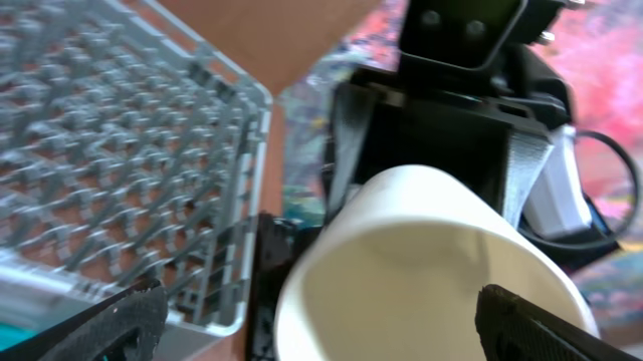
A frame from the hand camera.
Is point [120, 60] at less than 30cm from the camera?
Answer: Nope.
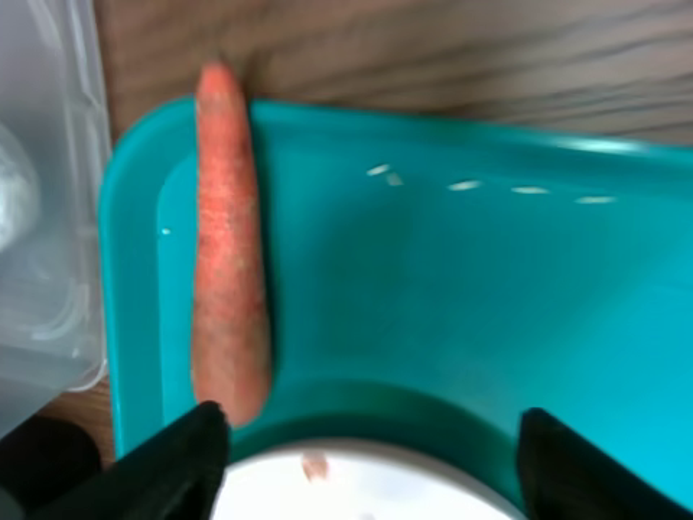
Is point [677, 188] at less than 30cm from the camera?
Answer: Yep.
